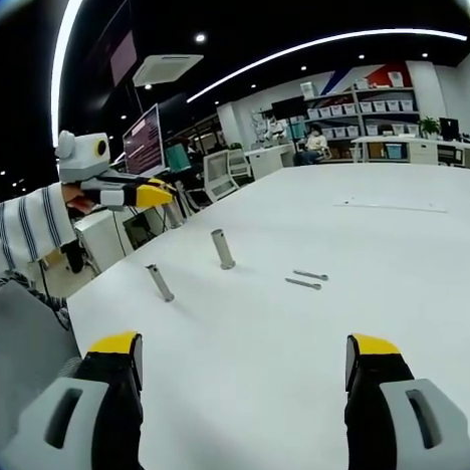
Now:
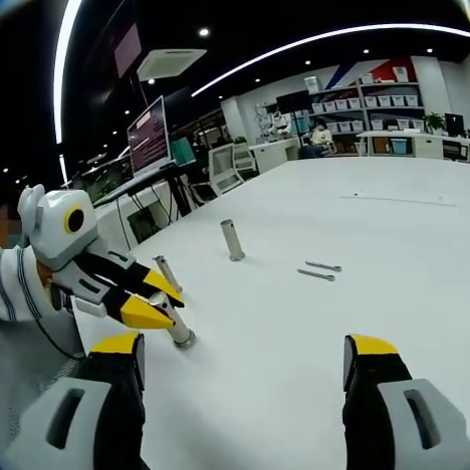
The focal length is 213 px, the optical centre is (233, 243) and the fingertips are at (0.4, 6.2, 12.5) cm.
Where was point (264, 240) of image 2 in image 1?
[255, 248]
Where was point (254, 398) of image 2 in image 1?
[245, 401]
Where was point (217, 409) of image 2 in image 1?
[210, 410]
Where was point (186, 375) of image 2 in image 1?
[180, 378]
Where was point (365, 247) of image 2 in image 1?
[354, 255]
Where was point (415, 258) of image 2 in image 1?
[404, 265]
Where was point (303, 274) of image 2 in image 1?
[291, 283]
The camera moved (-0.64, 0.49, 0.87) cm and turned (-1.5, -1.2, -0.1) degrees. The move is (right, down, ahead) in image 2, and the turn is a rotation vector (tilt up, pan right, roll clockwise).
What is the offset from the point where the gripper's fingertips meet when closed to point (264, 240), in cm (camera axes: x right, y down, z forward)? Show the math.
Same point in image 1: (255, 248)
Lens distortion: small
Without the rotation = (255, 248) rotated by (1.5, 1.2, 0.1) degrees = (260, 242)
Parallax in x = 260 - 264 = -4 px, too small to triangulate
Depth by eye: about 37.6 cm
Right of the camera = (x - centre x) * depth / focal length = (264 - 233) * 37.6 / 213 = 5.5 cm
Down from the camera = (y - centre y) * depth / focal length = (240 - 243) * 37.6 / 213 = -0.5 cm
Offset = (right, down, depth) - fingertips = (5.5, -0.5, 37.6) - (0.4, 6.2, 12.5) = (5.1, -6.7, 25.1) cm
Is that point where the fingertips would close? no
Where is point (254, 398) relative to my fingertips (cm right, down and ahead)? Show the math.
Same point in image 1: (245, 401)
Lens distortion: too large to triangulate
Depth by eye: about 14.0 cm
Right of the camera: about 1.7 cm
Down from the camera: about 12.6 cm
Offset = (right, down, depth) - fingertips = (1.7, 12.6, 14.0) - (0.4, 6.2, 12.5) = (1.3, 6.4, 1.5) cm
Is that point where the fingertips would close? no
